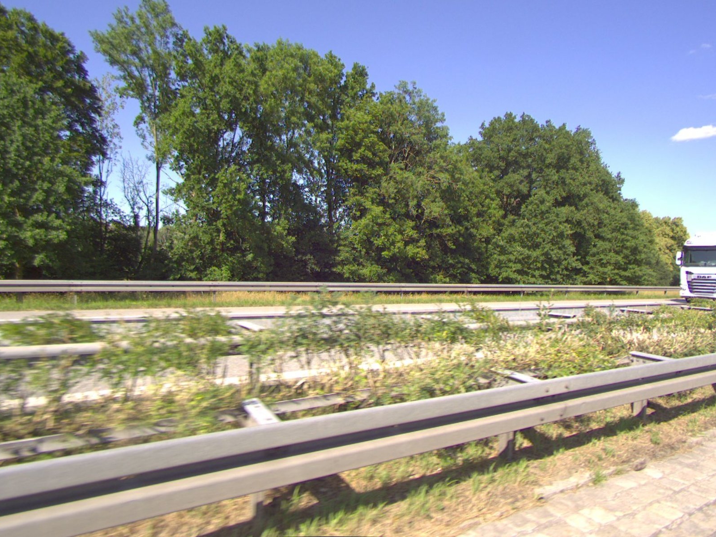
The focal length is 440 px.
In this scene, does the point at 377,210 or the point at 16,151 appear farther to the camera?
the point at 377,210

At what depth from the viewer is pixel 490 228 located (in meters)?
56.5

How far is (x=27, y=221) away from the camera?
805 inches

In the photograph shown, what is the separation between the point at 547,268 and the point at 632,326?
154 ft

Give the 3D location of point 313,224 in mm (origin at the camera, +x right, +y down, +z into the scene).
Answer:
(-4572, -4215, 44204)

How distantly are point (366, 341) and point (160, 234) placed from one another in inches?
1768

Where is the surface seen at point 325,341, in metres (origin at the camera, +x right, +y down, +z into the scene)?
(-0.24, 0.52, 3.22)

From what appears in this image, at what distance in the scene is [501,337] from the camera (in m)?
4.69

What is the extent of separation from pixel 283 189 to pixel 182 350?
3640 cm

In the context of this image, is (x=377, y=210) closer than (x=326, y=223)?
Yes

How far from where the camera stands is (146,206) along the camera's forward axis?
45.3 meters

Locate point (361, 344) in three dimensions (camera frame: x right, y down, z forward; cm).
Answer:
(2, 55, 334)

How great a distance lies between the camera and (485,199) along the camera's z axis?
187ft

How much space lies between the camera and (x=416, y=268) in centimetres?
5470

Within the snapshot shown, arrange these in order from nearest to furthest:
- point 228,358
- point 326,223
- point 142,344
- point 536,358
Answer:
point 142,344 < point 228,358 < point 536,358 < point 326,223

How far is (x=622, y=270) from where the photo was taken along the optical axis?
55.2 meters

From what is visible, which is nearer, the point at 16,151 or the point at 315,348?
the point at 315,348

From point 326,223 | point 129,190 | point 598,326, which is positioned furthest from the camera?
point 326,223

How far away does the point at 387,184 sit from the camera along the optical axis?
4430 cm

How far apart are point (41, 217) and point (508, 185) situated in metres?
51.1

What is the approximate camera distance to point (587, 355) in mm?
3886

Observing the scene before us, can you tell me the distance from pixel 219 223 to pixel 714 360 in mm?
40136

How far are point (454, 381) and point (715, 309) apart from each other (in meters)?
6.46
